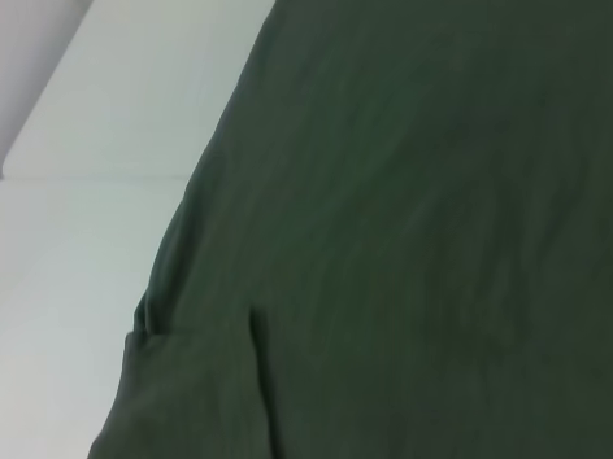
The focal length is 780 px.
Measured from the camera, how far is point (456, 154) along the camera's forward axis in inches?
17.70

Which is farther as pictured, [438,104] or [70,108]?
[70,108]

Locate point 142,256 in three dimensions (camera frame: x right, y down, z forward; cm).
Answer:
(-12.1, 2.0, 58.0)

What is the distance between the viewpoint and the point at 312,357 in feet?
1.413

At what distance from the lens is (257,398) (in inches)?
17.18

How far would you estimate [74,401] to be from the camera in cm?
53.6

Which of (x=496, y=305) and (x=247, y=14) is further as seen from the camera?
(x=247, y=14)

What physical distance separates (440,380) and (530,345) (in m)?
0.046

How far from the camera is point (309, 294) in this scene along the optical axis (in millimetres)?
456

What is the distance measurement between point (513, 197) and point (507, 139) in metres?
0.041

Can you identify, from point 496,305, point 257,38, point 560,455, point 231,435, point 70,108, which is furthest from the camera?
point 70,108

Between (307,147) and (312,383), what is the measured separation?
176 mm

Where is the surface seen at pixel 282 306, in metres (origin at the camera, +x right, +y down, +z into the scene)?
(-0.014, 0.046, 0.464)

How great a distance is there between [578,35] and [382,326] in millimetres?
196

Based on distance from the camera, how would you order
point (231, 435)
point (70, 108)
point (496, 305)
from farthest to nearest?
point (70, 108), point (231, 435), point (496, 305)

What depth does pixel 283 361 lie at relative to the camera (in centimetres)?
44.1

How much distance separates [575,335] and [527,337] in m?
0.022

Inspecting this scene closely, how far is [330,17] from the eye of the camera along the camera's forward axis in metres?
0.594

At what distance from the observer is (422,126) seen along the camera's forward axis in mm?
477

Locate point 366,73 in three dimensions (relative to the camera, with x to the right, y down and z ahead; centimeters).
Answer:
(4.1, -10.5, 53.4)

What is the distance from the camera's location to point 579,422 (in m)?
0.329

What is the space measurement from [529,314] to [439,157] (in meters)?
0.122
